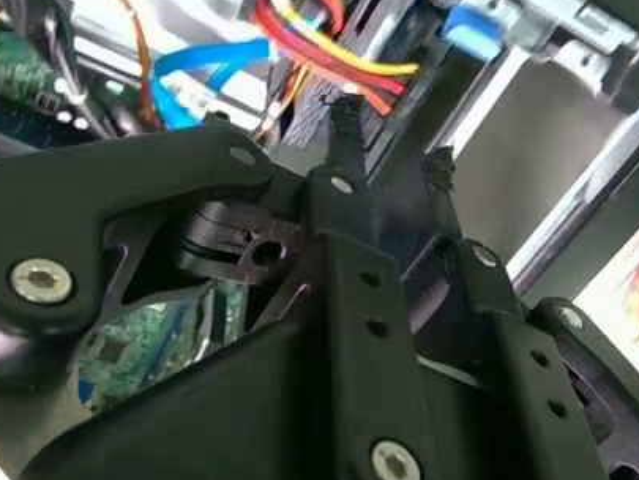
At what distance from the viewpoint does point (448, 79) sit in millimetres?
193

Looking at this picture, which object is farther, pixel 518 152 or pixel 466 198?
pixel 466 198

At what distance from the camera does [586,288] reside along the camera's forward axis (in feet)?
0.713

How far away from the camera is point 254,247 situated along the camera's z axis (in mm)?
113

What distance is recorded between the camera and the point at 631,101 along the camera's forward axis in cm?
18.2

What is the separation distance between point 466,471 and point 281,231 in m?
0.053

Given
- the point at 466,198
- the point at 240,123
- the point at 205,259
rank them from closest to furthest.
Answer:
the point at 205,259
the point at 466,198
the point at 240,123

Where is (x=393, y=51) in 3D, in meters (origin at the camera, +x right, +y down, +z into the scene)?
(0.023, -0.059, 0.192)

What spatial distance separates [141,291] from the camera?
0.103 metres

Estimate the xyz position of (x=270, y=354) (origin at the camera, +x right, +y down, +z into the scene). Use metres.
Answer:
(-0.006, 0.014, 0.080)

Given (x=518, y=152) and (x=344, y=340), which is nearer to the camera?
(x=344, y=340)

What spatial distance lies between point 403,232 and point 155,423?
0.276ft

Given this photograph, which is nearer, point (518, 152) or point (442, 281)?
point (442, 281)

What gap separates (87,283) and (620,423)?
86 mm

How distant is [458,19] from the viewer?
17.6 cm

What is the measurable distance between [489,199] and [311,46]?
0.137 m

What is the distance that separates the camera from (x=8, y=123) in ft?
1.034

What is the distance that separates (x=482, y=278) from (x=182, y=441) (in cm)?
7.0

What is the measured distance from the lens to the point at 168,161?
96mm

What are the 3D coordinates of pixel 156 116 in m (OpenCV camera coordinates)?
(-0.077, -0.059, 0.296)

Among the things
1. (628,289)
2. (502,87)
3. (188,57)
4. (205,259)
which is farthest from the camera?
(628,289)

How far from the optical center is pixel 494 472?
0.080m
